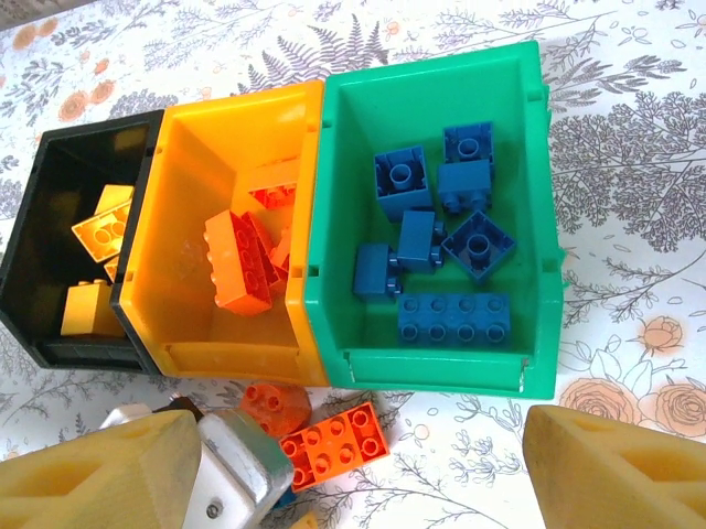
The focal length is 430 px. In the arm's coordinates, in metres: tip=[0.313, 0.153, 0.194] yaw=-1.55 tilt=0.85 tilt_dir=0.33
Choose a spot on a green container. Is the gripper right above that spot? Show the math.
Green container: pixel (393, 107)
Going straight down, the gripper lands at: (460, 424)
Error right in the picture ≈ -0.015 m
Error up in the picture ≈ 0.184 m
Picture right, in the arm's axes = (cos(yaw), sin(yaw)) = (cos(-1.55), sin(-1.55)) = (0.021, -1.000)
Picture up, in the arm's axes = (-sin(yaw), cos(yaw)) = (1.000, 0.021)
Move = error right × picture right + error up × picture up = -0.015 × (0.021, -1.000) + 0.184 × (1.000, 0.021) = (0.184, 0.019) m
New position = tip + move = (0.313, 0.153) + (0.184, 0.019) = (0.497, 0.172) m
Distance to move = √(0.184² + 0.019²) = 0.185 m
Lined up (within 0.02 m)? 0.185 ≥ 0.02, so no
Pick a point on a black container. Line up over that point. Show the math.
Black container: pixel (82, 159)
Going straight down, the gripper lands at: (460, 424)
Error right in the picture ≈ -0.279 m
Error up in the picture ≈ 0.210 m
Picture right, in the arm's axes = (cos(yaw), sin(yaw)) = (cos(-1.55), sin(-1.55)) = (0.021, -1.000)
Picture up, in the arm's axes = (-sin(yaw), cos(yaw)) = (1.000, 0.021)
Move = error right × picture right + error up × picture up = -0.279 × (0.021, -1.000) + 0.210 × (1.000, 0.021) = (0.204, 0.283) m
New position = tip + move = (0.313, 0.153) + (0.204, 0.283) = (0.517, 0.436) m
Distance to move = √(0.204² + 0.283²) = 0.349 m
Already lined up (within 0.02 m)? 0.349 ≥ 0.02, so no
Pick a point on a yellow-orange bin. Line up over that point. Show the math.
Yellow-orange bin: pixel (216, 143)
Going straight down, the gripper lands at: (460, 424)
Error right in the picture ≈ -0.150 m
Error up in the picture ≈ 0.196 m
Picture right, in the arm's axes = (cos(yaw), sin(yaw)) = (cos(-1.55), sin(-1.55)) = (0.021, -1.000)
Picture up, in the arm's axes = (-sin(yaw), cos(yaw)) = (1.000, 0.021)
Move = error right × picture right + error up × picture up = -0.150 × (0.021, -1.000) + 0.196 × (1.000, 0.021) = (0.193, 0.154) m
New position = tip + move = (0.313, 0.153) + (0.193, 0.154) = (0.506, 0.307) m
Distance to move = √(0.193² + 0.154²) = 0.247 m
Already lined up (within 0.02 m)? 0.247 ≥ 0.02, so no
